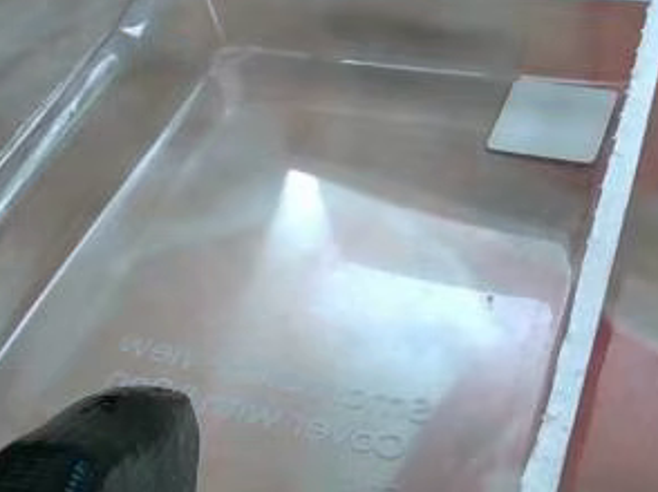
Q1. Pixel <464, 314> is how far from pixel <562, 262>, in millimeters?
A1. 18 mm

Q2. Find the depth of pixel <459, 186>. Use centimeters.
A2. 15.5 cm

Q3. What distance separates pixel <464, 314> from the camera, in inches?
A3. 5.4 in

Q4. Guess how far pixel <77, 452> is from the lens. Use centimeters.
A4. 7.5 cm

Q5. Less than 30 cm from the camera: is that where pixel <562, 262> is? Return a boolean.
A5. True

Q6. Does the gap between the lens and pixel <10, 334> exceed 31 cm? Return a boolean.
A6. False

